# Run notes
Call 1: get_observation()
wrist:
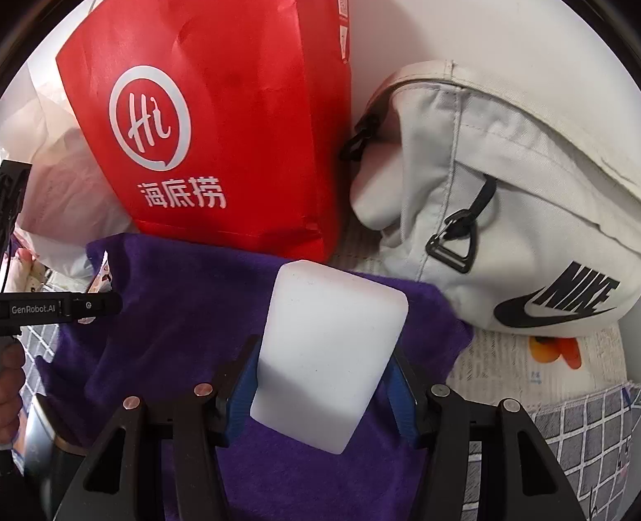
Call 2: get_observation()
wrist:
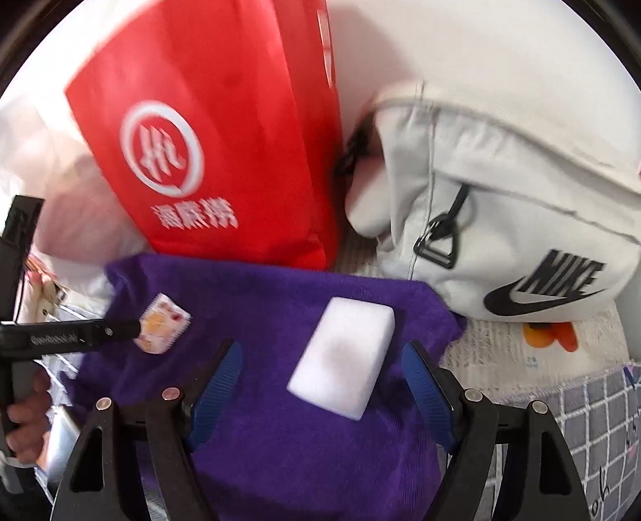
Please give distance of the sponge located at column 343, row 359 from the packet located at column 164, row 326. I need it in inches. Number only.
7.6

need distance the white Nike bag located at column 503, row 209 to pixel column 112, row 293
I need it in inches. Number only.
17.0

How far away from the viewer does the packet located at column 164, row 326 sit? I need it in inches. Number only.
8.9

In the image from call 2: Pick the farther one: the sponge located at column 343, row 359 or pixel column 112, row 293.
pixel column 112, row 293

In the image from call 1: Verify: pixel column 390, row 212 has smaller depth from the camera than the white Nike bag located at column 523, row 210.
no

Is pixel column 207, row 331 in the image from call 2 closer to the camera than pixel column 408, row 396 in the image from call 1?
no

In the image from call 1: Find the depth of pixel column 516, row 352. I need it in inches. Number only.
6.3

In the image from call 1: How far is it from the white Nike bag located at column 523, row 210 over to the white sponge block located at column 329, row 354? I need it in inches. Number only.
5.2

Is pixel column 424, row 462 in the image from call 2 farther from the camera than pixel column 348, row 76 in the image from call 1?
no

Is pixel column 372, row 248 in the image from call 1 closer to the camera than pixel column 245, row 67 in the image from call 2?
no

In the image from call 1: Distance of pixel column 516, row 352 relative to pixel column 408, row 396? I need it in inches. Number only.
6.6

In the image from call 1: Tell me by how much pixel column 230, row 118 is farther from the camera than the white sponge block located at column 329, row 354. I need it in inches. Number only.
1.1

